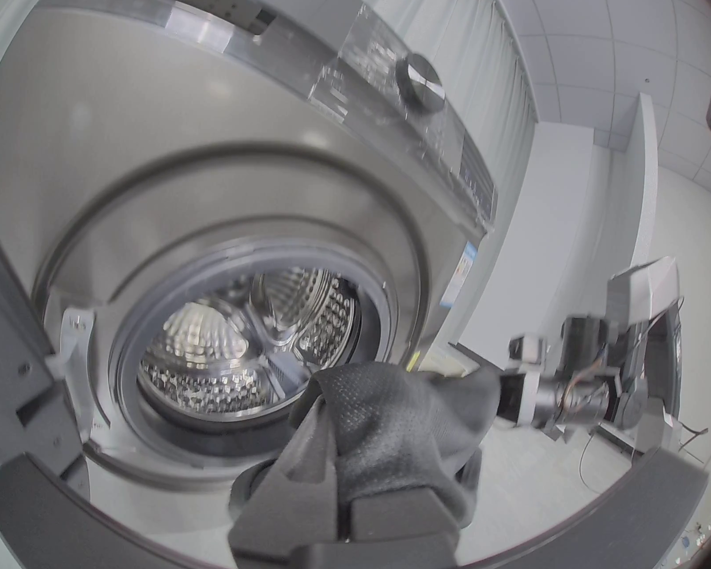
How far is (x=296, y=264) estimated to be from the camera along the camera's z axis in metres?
0.17

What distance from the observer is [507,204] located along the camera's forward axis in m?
1.92

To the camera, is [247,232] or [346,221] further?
[346,221]

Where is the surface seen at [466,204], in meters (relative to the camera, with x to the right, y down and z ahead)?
(0.152, -0.107, 0.288)

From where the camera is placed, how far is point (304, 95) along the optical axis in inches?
4.64

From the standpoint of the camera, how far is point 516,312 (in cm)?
206.4

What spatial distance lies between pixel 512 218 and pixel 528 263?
51.7cm

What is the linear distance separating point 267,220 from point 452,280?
0.30 metres

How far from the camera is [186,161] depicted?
10.1cm

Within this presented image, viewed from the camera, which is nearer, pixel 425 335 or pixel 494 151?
pixel 425 335

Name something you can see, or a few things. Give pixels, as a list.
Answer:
- fabric (391,430)

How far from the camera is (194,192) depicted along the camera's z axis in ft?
0.38

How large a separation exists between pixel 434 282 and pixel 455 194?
0.12 metres

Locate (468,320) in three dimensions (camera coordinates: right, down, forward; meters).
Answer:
(1.225, 0.394, 2.351)

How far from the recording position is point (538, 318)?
1.94 m

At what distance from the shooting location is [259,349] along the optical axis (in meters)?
0.54

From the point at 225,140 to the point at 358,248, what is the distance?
0.14 meters

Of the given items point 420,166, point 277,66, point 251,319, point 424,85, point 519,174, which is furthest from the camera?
point 519,174
